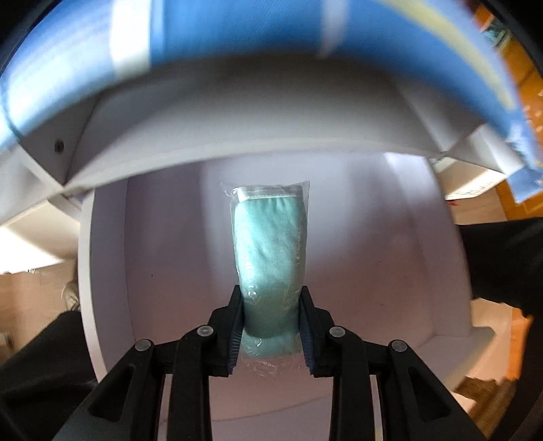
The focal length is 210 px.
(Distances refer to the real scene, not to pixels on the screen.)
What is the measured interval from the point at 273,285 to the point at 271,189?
0.04 meters

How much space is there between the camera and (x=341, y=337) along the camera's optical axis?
2.72 inches

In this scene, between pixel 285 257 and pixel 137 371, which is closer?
pixel 137 371

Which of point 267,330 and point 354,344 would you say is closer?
point 354,344

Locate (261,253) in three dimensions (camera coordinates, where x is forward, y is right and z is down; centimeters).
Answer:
(9.7, -0.4, 0.9)

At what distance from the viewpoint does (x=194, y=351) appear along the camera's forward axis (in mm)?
60

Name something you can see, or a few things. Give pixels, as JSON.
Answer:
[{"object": "clear plastic bag", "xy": [270, 244]}, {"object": "white box", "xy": [362, 237]}]

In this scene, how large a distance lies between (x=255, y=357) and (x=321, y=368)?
0.164 feet

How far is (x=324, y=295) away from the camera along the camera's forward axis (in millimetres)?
239

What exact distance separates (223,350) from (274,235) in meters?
0.05

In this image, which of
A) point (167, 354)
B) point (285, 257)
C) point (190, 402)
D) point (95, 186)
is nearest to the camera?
point (190, 402)

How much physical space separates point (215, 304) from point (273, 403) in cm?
14.4

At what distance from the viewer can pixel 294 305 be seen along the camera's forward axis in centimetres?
10.0

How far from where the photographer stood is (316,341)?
0.230 feet

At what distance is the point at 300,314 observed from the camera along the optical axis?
0.318 ft

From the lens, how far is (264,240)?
0.10 m

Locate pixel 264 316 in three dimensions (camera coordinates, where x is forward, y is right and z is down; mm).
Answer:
(97, -2, 40)

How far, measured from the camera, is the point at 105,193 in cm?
15.9
